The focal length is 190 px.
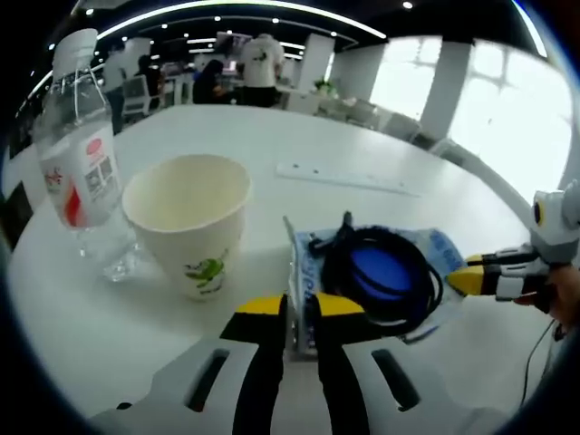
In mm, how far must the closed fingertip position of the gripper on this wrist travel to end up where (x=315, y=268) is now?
25

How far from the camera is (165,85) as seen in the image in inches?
79.06

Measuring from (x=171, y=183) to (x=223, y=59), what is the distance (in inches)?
127.32

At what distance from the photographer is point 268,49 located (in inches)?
64.86

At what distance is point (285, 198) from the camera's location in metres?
0.230

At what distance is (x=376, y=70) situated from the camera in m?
3.217

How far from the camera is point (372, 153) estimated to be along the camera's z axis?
0.483 meters

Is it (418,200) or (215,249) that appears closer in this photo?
(215,249)

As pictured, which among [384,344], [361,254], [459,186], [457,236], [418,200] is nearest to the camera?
[384,344]

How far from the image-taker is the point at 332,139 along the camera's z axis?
501mm

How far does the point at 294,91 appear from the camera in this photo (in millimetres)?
2490

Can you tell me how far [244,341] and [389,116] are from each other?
2.463m

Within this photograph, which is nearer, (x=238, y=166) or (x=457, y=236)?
(x=238, y=166)

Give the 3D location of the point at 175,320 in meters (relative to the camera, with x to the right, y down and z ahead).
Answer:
(-0.082, 0.072, 0.094)

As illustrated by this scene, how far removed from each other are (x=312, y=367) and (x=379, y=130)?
97.77 inches

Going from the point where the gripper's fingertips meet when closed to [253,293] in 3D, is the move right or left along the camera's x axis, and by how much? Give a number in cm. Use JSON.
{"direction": "left", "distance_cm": 2.9}

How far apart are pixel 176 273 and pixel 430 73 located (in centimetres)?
366.7

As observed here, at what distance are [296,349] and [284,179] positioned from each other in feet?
0.700

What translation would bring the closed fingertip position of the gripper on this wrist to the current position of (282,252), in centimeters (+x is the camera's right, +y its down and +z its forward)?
(-1.1, -1.6, 4.1)

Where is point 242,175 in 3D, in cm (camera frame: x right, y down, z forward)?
(-3.0, -2.0, 10.0)

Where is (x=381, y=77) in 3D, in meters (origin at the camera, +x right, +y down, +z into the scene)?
(1.831, -2.927, 3.103)

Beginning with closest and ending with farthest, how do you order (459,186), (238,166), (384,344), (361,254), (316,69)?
(384,344), (238,166), (361,254), (459,186), (316,69)

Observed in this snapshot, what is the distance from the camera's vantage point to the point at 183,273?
0.273 feet

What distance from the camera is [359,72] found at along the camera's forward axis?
12.581ft

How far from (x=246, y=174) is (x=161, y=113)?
0.710 m

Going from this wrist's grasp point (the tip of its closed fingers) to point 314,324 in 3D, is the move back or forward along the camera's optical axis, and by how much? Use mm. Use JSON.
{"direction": "back", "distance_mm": 27}

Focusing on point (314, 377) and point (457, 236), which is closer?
point (314, 377)
